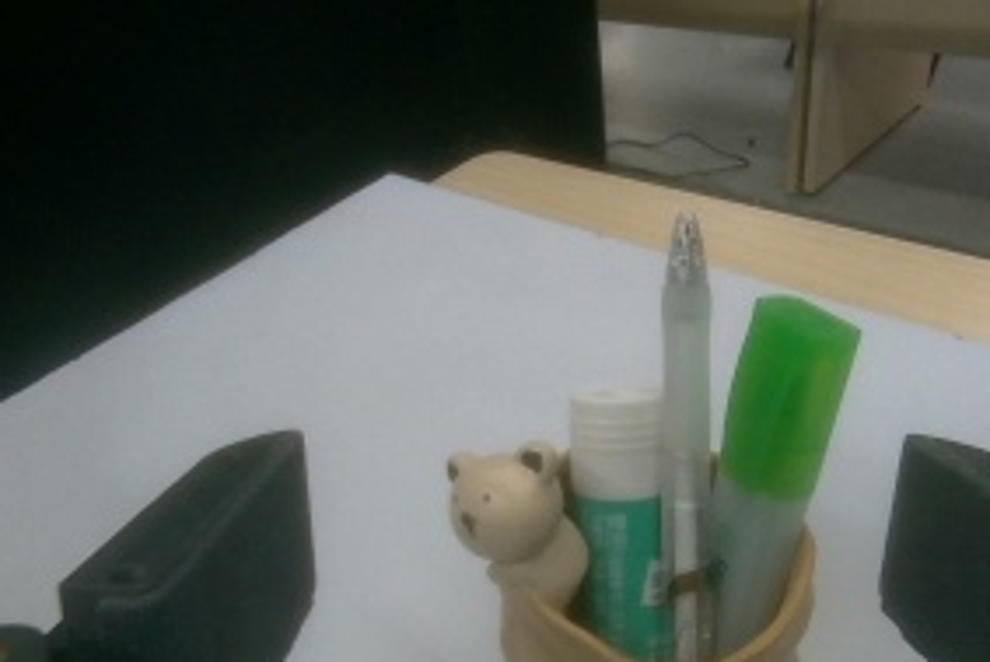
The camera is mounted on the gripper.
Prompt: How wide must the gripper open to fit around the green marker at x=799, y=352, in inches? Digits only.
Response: 0.8

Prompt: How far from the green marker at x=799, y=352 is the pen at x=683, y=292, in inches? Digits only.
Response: 1.1

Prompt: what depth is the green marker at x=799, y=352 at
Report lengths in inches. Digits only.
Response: 6.1

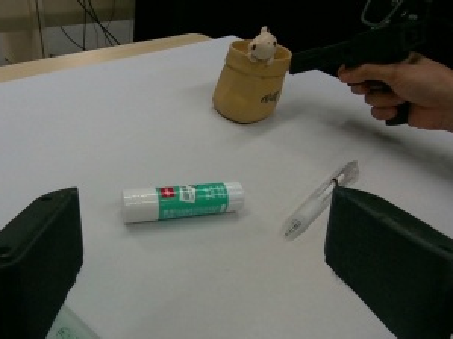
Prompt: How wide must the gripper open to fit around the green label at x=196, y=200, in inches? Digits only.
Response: 0.9

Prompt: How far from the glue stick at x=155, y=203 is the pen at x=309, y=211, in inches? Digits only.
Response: 5.6

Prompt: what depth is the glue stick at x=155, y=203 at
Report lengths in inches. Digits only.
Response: 9.7

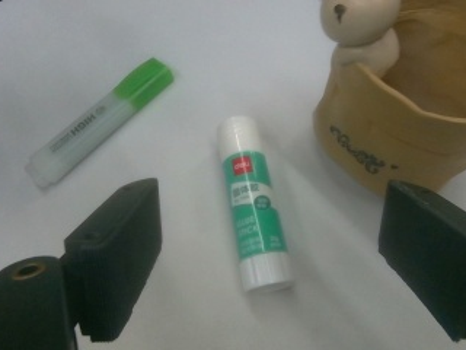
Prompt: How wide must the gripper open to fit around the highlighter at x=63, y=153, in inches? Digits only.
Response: 0.9

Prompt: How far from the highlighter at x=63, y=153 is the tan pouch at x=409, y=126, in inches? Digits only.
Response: 8.0

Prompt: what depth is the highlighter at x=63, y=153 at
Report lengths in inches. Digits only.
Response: 8.3

